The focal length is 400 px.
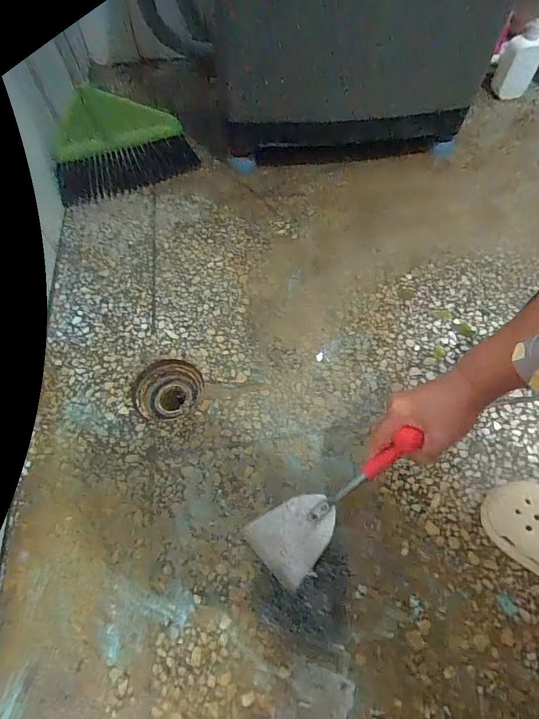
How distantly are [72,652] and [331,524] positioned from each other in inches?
12.55

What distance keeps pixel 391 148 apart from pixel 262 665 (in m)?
0.988

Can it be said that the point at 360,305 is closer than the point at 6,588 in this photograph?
No

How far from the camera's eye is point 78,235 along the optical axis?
2.656 ft

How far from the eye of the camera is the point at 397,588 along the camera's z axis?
473mm

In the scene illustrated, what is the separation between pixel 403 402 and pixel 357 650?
282mm

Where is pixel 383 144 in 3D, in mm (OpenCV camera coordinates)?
(255, -482, 903)

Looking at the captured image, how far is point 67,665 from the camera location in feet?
1.439

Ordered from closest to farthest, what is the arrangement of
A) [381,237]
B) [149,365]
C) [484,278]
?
[149,365]
[484,278]
[381,237]

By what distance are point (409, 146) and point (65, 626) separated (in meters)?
1.078

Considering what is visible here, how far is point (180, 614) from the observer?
0.465 m

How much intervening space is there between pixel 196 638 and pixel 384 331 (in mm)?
504

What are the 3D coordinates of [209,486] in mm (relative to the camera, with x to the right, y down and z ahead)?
(-81, 171, 546)

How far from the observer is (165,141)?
876mm

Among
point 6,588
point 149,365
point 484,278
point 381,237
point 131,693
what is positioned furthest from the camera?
point 381,237

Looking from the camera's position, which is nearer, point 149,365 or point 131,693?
point 131,693

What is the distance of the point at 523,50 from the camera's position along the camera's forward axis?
1.018 metres

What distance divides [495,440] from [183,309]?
0.530 m

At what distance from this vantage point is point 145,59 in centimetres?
116.1

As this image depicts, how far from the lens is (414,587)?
47.3 centimetres

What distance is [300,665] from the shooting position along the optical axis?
0.438 metres

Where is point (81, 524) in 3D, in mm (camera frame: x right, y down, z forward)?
(-242, 212, 519)
